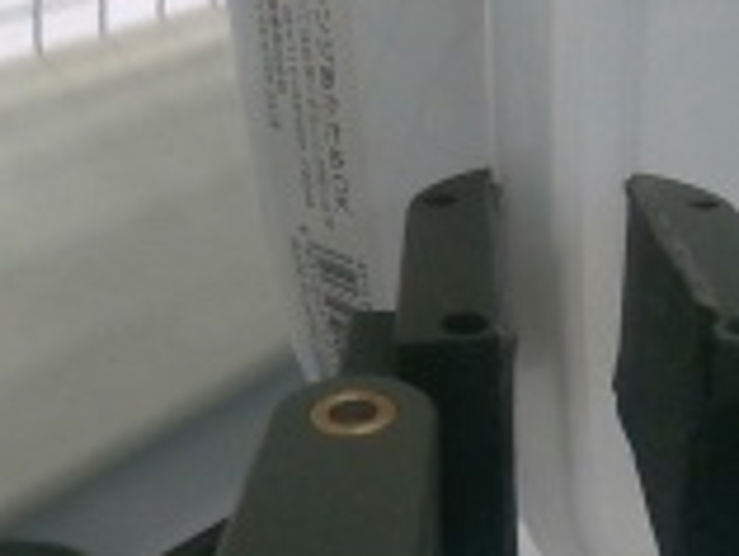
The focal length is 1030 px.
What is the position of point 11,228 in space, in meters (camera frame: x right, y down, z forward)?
(-0.107, -0.015, 0.326)

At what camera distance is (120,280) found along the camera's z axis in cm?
32.1

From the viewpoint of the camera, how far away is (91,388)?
294 mm

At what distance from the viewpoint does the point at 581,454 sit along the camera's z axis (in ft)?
0.399

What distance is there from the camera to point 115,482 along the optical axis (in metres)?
0.293

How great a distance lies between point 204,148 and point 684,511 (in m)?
0.305

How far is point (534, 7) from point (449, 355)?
43mm

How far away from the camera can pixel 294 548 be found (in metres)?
0.062

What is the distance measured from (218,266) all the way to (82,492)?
0.270ft

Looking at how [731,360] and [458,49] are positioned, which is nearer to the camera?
[731,360]

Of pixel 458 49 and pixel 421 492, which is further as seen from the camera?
pixel 458 49

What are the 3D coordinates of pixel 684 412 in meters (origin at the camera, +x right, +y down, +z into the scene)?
(0.026, 0.011, 0.083)

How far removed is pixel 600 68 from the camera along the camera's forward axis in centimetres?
10.8

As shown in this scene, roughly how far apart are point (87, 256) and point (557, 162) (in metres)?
0.240

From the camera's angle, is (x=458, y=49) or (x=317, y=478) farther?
(x=458, y=49)

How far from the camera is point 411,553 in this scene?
0.061 m

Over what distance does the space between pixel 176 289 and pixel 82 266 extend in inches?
1.12

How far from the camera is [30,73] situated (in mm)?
374

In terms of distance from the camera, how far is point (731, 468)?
0.259 feet

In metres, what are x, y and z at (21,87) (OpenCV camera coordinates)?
(-0.118, -0.066, 0.369)
